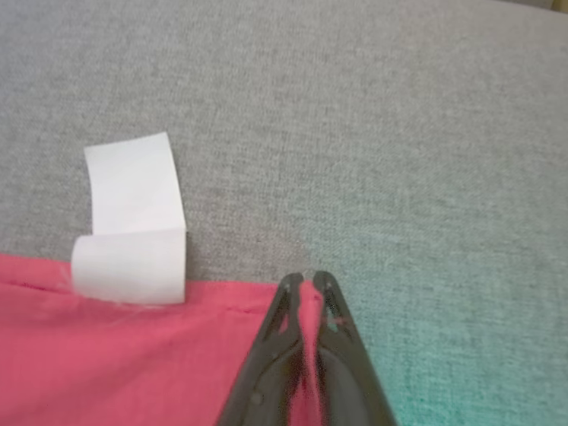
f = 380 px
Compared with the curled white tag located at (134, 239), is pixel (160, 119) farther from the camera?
Yes.
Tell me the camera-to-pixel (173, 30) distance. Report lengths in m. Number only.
0.157
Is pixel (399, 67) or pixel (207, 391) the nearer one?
pixel (207, 391)
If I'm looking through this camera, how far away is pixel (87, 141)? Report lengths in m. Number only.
0.126
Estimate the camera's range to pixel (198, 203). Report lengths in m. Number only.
0.116
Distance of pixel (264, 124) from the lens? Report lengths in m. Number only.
0.133
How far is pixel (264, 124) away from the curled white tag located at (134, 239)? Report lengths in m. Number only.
0.059
